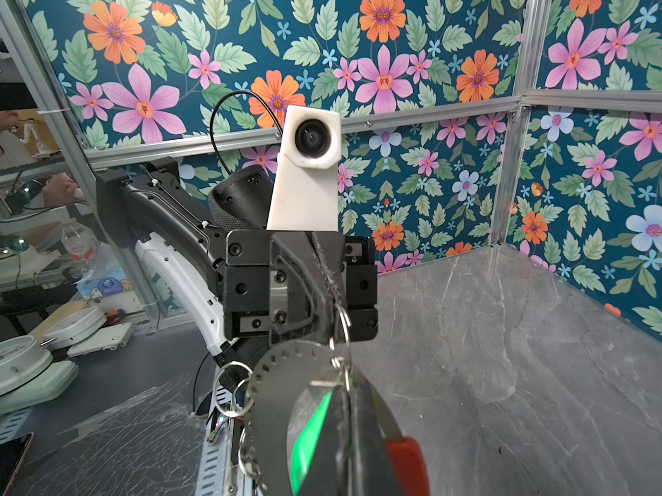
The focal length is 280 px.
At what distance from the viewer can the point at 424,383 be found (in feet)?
1.658

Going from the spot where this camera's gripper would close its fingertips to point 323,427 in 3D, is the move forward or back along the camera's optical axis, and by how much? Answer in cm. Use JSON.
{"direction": "back", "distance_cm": 2.3}

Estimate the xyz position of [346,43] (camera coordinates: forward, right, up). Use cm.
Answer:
(58.8, 3.5, 41.4)

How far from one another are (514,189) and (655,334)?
44.3cm

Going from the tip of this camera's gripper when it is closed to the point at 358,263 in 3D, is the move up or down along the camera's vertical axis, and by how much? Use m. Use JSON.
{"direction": "up", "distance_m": 0.037}

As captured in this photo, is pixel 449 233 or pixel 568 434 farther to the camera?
pixel 449 233

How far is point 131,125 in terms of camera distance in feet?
1.900

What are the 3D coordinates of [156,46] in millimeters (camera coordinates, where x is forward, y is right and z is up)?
(532, -323, 352)

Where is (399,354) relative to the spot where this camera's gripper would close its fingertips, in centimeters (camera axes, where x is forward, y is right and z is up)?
(46.9, 13.7, -15.4)

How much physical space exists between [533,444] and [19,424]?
871 millimetres

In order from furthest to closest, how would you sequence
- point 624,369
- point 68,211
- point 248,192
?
point 68,211 → point 624,369 → point 248,192

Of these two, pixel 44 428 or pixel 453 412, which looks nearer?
pixel 453 412

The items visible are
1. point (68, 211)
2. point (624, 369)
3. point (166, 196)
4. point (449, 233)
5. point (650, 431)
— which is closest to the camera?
point (166, 196)

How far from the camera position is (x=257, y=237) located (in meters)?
0.172

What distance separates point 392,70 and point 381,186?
0.260 m

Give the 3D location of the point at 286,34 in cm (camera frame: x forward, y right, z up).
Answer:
(56.1, -8.9, 40.8)

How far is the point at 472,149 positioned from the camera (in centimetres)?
75.9

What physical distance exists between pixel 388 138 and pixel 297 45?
0.284 m

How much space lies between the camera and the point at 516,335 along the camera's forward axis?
1.836 ft

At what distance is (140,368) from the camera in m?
0.619

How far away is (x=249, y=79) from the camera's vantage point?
58.3 cm

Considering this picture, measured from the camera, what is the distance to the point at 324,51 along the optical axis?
1.923 ft

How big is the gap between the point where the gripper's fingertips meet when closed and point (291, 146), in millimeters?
132

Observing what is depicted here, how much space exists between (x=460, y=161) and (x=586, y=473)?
65.8 centimetres

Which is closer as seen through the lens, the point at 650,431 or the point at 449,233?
the point at 650,431

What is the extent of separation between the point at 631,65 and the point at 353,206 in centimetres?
61.2

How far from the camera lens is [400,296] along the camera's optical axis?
2.304ft
